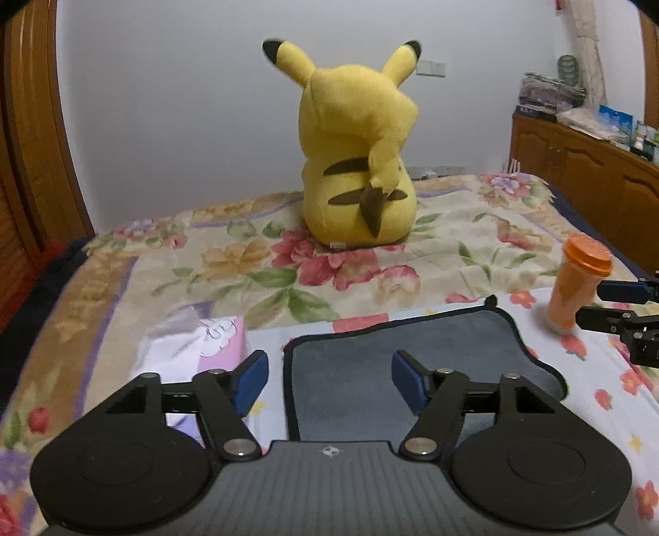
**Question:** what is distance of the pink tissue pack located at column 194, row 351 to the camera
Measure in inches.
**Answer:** 11.2 in

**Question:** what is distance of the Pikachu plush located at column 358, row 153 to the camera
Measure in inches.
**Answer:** 20.4 in

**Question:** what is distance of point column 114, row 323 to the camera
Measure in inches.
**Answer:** 16.5 in

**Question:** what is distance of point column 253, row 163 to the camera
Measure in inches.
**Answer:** 56.0 in

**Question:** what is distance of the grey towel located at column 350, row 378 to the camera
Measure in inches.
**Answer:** 12.7 in

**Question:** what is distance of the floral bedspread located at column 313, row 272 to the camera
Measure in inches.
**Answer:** 21.2 in

